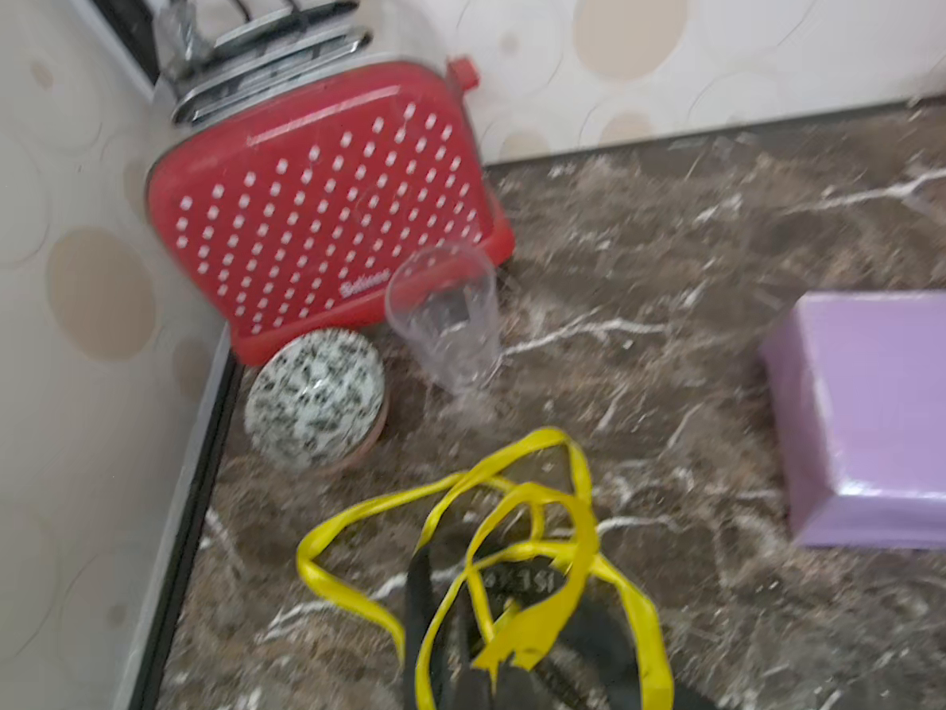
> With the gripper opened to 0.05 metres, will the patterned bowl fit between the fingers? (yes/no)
No.
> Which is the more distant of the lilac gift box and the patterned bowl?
The patterned bowl.
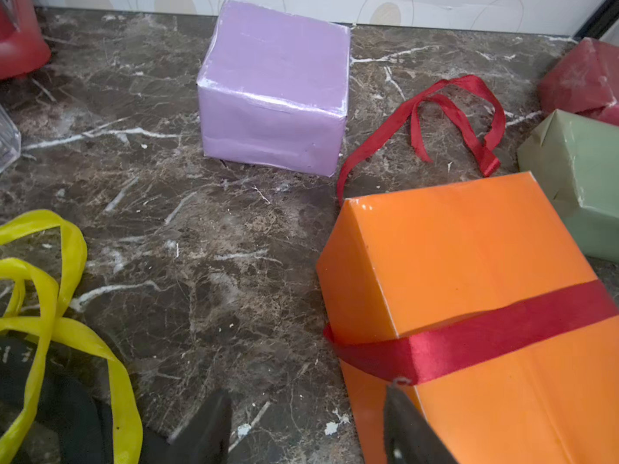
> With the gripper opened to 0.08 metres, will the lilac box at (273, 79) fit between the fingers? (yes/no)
No.
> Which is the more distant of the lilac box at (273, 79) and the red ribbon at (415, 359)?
The lilac box.
